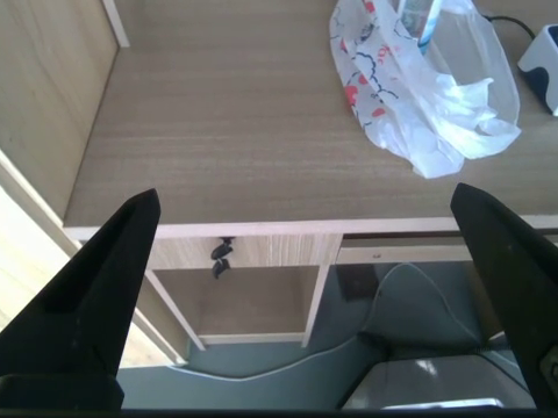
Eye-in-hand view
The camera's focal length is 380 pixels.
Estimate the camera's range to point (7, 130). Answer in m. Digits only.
0.321
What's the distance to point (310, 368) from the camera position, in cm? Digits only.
98.0
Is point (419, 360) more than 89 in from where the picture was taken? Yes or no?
No
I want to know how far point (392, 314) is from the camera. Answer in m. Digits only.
1.063
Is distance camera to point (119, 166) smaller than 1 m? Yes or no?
Yes
